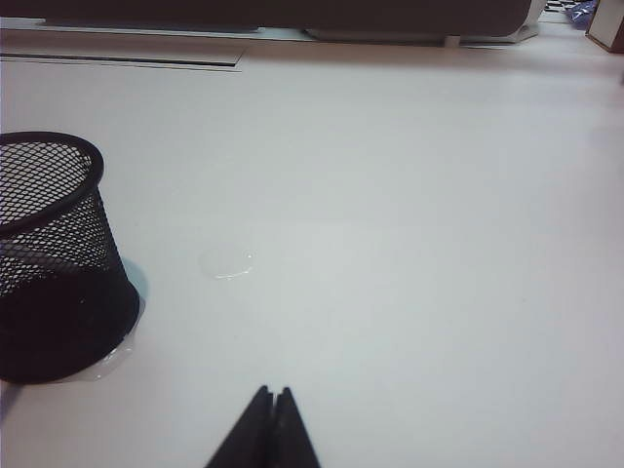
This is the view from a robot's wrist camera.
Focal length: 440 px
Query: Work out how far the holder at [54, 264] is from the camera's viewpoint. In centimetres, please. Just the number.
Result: 20.6
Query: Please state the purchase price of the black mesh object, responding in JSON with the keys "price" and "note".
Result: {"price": null, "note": "The price cannot be determined from the photo."}
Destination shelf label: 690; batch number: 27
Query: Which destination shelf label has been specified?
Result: The specified destination shelf label is 690.
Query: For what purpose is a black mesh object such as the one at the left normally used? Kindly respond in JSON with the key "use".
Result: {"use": "holding small items such as pens and pencils"}
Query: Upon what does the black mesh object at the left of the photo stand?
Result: The black mesh object stands on a white table-like surface.
